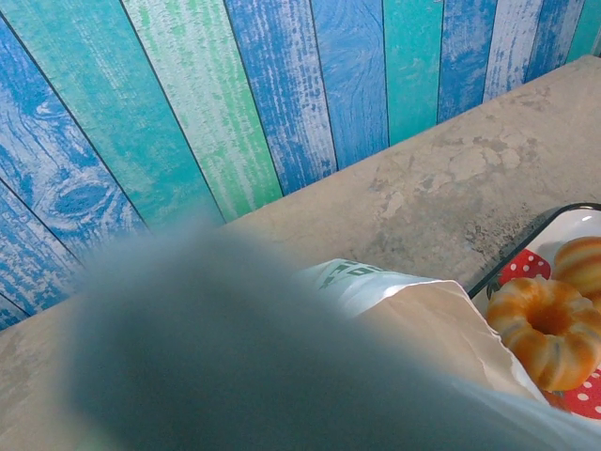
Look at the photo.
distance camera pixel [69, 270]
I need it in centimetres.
About 47 centimetres from the camera.
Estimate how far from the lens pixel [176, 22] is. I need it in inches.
It's roughly 14 inches from the lens.
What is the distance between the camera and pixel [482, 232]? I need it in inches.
I'd say 17 inches.
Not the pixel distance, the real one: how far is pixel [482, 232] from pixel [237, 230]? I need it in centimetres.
Just about 31 centimetres.
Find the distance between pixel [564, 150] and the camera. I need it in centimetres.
Close to 49 centimetres.
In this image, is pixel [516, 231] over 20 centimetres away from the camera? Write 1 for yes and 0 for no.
1
